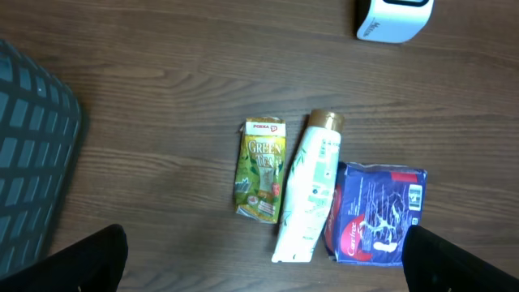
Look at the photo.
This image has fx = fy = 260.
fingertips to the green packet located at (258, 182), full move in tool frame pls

Left: 0.002 metres, down: 0.120 metres, forward: 0.217 metres.

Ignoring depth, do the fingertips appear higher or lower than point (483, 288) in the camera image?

Higher.

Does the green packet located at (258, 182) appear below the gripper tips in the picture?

No.

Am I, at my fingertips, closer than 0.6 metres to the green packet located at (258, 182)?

Yes.

